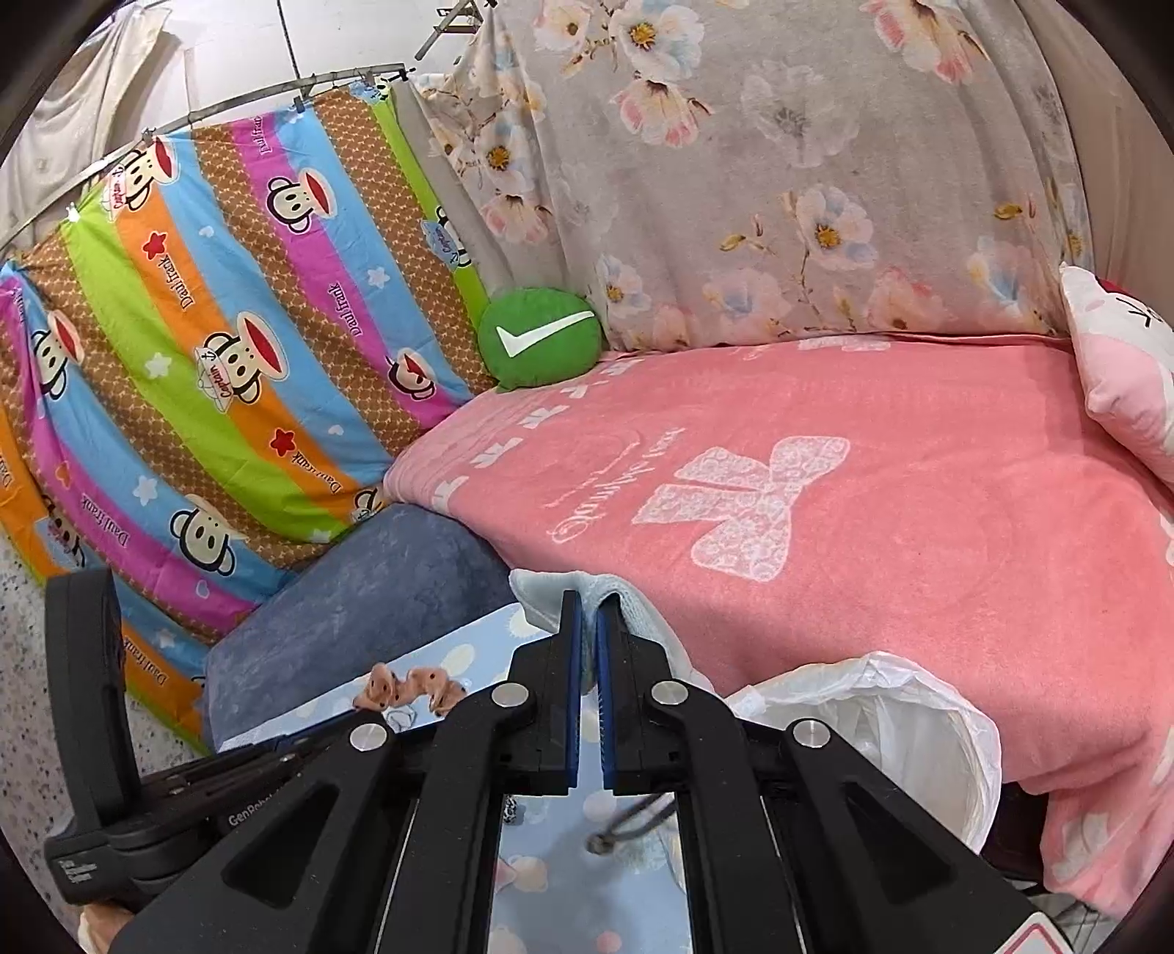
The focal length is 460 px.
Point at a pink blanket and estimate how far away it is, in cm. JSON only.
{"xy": [833, 498], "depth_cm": 46.3}
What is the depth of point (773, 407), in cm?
68.0
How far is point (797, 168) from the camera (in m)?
0.601
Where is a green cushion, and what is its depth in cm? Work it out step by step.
Pixel: (515, 319)
Edge pixels: (479, 346), (600, 325)
Size in the image = sqrt((600 - 479)**2 + (346 - 325)**2) = 123 px
Real size ~ 35.2 cm
Depth = focal length * real size / size in the image = 460 * 35.2 / 123 = 131.6 cm
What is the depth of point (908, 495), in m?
0.414
